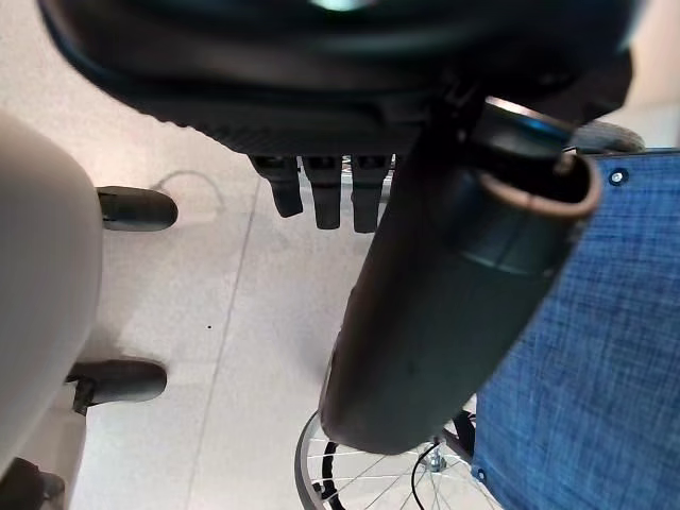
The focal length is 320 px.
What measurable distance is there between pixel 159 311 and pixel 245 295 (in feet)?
0.454

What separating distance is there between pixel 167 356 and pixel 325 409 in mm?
586

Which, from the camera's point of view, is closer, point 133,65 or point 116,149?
point 133,65

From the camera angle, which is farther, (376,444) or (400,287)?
(376,444)

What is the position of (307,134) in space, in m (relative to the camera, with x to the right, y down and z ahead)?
(-0.009, -0.026, 0.063)

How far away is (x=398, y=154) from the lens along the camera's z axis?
0.244 ft

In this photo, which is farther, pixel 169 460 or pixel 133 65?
pixel 169 460

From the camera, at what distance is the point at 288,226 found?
0.615m

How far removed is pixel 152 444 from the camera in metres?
0.562

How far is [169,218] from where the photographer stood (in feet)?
1.726

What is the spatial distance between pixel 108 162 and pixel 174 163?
0.293 ft

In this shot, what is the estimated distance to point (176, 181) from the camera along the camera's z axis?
528 mm

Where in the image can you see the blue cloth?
[595,340]

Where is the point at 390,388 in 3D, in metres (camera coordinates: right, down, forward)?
(0.007, 0.023, 0.061)

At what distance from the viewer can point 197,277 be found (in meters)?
0.559

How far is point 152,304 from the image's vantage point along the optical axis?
1.758 ft

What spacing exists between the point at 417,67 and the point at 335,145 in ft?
0.085

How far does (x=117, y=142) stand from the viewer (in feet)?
1.621
